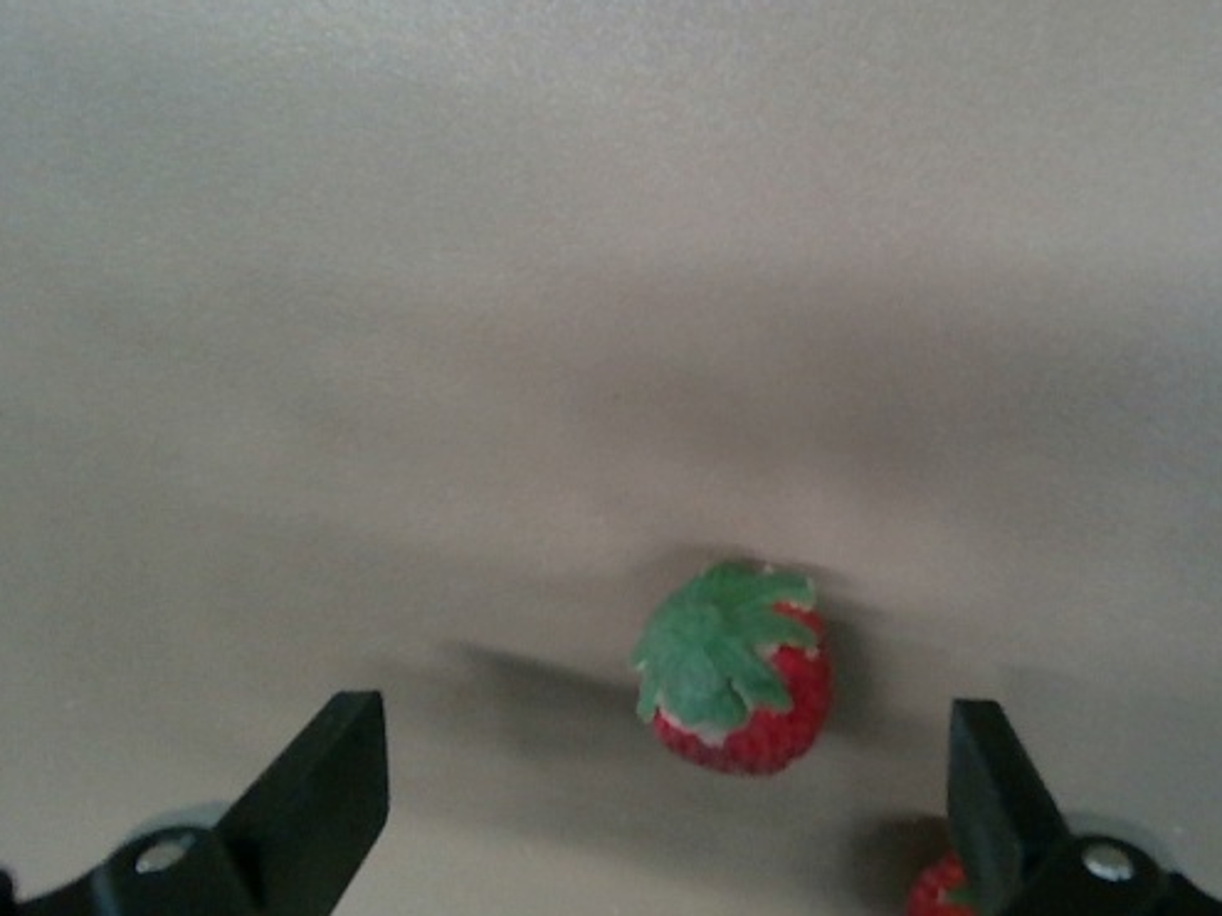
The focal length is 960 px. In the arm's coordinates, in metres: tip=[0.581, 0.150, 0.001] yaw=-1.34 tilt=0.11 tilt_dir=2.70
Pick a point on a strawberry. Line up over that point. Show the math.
Strawberry: pixel (729, 660)
Spot straight below the gripper: (679, 702)
Offset right in the image ≈ 0.010 m
Offset up in the image ≈ 0.020 m
Image right, in the arm's axes = (cos(yaw), sin(yaw)) = (cos(-1.34), sin(-1.34)) = (0.229, -0.973)
Image up, in the arm's axes = (-sin(yaw), cos(yaw)) = (0.973, 0.229)
Move = offset right × image right + offset up × image up = 0.010 × (0.229, -0.973) + 0.020 × (0.973, 0.229) = (0.022, -0.005) m
Goal = tip + move = (0.581, 0.150) + (0.022, -0.005) = (0.603, 0.145) m
Length of the move = √(0.022² + (-0.005)²) = 0.023 m
Lined up already (within 0.02 m)? 0.023 ≥ 0.02, so no
